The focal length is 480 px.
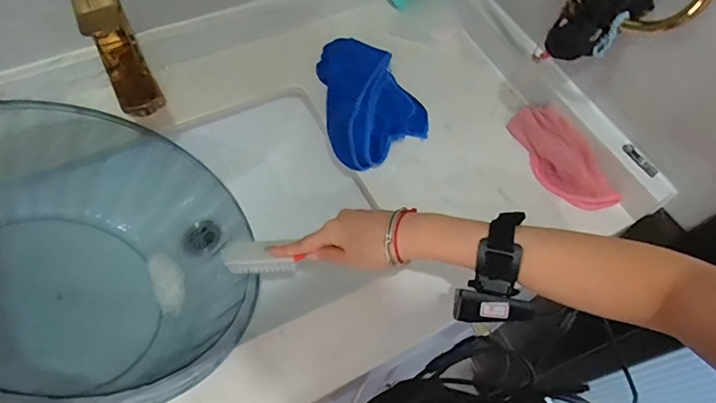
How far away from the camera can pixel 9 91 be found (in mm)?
579

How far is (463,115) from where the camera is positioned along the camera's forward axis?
654 millimetres

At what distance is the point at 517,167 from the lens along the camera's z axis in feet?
2.034

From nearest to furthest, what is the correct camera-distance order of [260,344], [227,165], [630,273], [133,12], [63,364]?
[630,273] < [260,344] < [63,364] < [133,12] < [227,165]

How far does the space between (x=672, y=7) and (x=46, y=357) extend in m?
0.774

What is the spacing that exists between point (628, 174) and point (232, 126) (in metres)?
0.520

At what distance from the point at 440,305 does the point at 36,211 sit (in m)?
0.490

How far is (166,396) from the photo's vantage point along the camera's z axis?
412 millimetres

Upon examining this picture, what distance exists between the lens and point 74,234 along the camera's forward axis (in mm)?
601

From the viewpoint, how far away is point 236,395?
0.466 m

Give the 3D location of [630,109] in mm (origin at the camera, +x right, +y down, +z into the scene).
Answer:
(333, -112, 581)

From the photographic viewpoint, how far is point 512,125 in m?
0.641

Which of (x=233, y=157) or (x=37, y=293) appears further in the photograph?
(x=233, y=157)

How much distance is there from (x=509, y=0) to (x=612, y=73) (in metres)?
0.190

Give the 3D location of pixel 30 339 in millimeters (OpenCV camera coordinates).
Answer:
(-362, 152, 526)

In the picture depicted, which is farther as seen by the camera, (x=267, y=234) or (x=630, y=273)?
(x=267, y=234)

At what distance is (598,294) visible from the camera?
0.380 meters

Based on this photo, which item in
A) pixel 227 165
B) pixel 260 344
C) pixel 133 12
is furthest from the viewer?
pixel 227 165

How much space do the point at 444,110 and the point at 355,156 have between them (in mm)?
154

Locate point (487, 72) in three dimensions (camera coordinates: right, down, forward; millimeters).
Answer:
(192, -192, 708)

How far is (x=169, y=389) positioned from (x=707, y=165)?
1.916 ft

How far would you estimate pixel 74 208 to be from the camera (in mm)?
600

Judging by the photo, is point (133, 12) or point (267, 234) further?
point (267, 234)
